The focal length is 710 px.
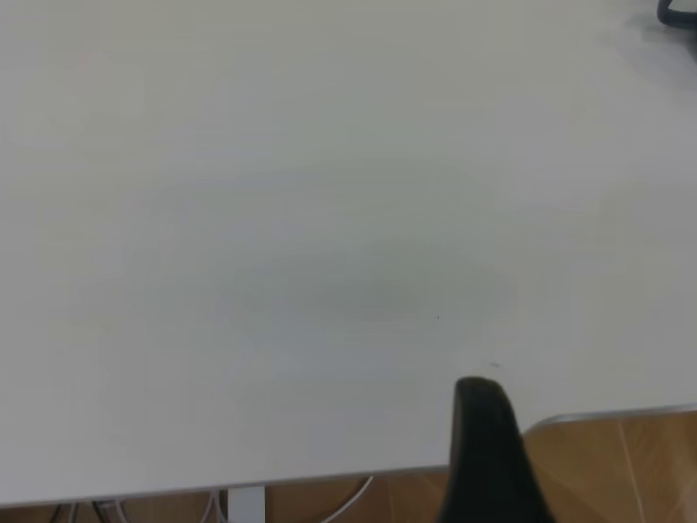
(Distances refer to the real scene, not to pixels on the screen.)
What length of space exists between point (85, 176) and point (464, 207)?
0.934ft

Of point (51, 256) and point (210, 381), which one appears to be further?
point (51, 256)

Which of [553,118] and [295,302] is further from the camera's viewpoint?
[553,118]

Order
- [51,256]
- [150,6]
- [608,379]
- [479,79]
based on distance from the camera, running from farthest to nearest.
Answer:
[150,6] → [479,79] → [51,256] → [608,379]

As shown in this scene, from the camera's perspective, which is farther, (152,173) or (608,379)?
(152,173)

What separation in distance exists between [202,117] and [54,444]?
0.864 feet

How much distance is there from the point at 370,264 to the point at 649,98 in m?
0.257

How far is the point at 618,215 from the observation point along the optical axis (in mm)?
513

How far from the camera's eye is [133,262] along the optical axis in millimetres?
513

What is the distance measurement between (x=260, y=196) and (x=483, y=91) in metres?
0.195

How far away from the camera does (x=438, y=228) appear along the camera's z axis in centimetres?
51.4

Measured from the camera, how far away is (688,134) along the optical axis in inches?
21.24

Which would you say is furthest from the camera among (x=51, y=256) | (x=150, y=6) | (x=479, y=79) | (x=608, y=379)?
(x=150, y=6)

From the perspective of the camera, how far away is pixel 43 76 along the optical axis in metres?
0.590

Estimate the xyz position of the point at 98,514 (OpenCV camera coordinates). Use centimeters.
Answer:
(-47.4, 48.1, 137.4)

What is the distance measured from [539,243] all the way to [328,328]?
0.161m

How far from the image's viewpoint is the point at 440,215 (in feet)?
1.702

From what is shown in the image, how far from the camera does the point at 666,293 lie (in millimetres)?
485

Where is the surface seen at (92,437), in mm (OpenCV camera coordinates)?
(-162, 112, 459)

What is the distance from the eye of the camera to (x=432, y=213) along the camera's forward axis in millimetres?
520

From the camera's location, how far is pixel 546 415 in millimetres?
452

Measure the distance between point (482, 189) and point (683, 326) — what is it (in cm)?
16.4

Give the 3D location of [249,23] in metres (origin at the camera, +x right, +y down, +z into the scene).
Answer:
(-0.083, -0.200, 0.605)
